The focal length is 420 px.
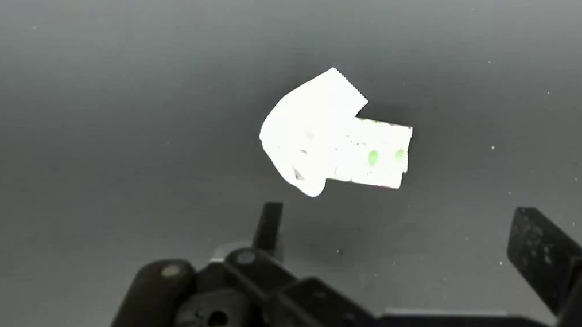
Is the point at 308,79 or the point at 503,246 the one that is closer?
the point at 308,79

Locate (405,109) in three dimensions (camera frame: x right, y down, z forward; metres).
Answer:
(0.122, -0.057, 0.442)

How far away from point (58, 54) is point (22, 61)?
0.04 metres

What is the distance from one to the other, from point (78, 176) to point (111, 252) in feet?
0.36

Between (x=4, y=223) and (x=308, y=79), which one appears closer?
(x=308, y=79)

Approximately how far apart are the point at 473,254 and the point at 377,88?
0.24 meters

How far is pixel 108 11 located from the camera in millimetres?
445

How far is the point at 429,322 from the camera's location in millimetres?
92

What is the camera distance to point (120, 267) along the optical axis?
576mm

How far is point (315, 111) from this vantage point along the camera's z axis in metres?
0.45

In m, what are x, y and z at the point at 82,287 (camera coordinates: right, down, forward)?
(-0.285, 0.171, 0.599)

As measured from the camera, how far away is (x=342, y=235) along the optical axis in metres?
0.51

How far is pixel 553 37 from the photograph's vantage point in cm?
39.4

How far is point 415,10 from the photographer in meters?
0.40

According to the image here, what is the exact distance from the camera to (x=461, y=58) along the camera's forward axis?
1.358ft

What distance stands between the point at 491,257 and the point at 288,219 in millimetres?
251

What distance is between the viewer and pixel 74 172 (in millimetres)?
528

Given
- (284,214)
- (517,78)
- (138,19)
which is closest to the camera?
(517,78)

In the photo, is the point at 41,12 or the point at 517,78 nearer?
the point at 517,78

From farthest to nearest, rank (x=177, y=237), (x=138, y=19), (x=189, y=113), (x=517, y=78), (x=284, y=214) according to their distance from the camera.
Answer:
(x=177, y=237) > (x=284, y=214) > (x=189, y=113) > (x=138, y=19) > (x=517, y=78)

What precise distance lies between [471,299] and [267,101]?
357 mm

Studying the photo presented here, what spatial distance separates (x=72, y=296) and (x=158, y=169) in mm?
251

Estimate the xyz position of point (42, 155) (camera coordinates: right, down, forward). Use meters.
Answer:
(-0.294, -0.010, 0.524)
